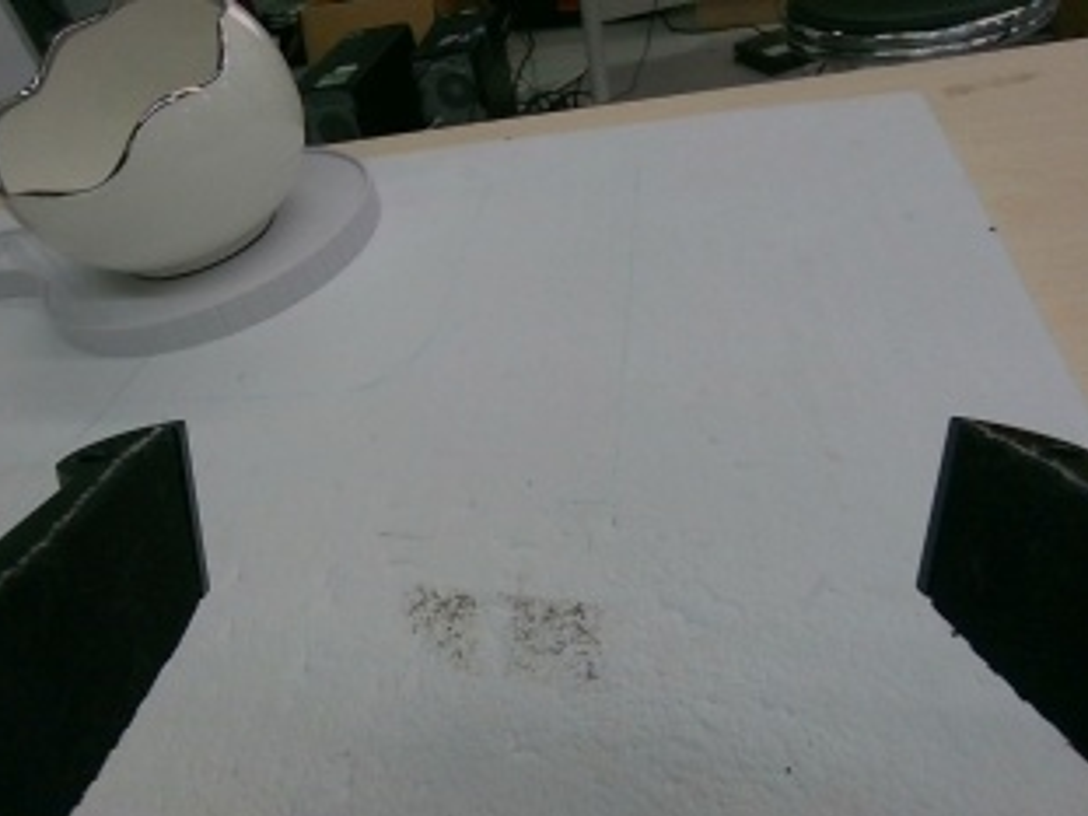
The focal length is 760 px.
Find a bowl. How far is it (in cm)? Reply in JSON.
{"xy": [141, 145], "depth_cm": 27.9}
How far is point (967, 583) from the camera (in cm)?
8.3
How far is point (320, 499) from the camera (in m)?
0.234
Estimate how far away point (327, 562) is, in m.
0.215
